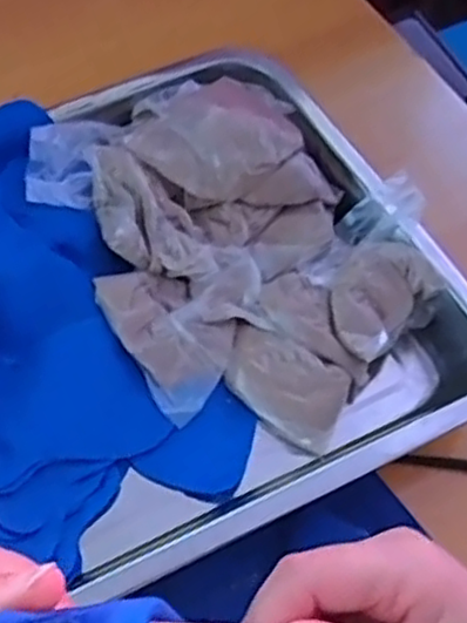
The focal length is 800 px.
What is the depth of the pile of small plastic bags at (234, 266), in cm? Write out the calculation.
Edge pixels: (112, 125), (319, 456)
Real size: about 20.5 cm
Size in the image = sqrt((319 - 112)^2 + (456 - 125)^2) = 390 px
Distance from the camera = focal length * real size / size in the image = 800 * 20.5 / 390 = 42.1 cm
